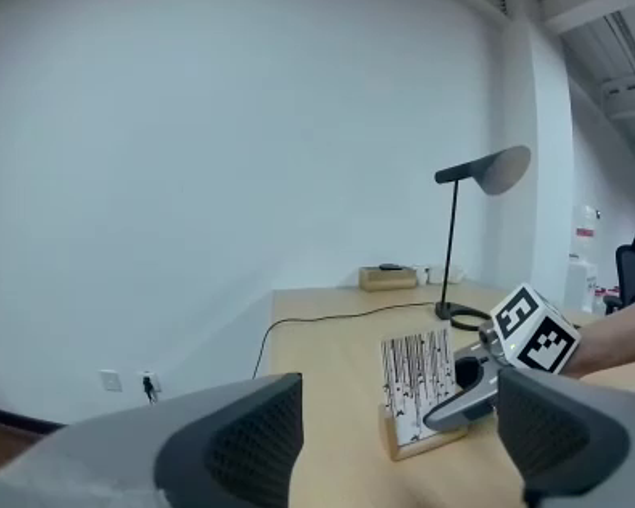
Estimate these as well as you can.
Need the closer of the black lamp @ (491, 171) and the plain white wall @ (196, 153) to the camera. The black lamp sits closer.
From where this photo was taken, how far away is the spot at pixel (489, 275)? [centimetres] 118.1 cm or so.
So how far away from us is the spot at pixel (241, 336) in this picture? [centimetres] Depth: 100.0 cm.
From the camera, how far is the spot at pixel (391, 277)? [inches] Its depth is about 37.8 in.
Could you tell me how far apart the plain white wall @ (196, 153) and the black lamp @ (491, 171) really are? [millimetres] It comes to 976 mm.
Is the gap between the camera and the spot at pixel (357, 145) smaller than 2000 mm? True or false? True
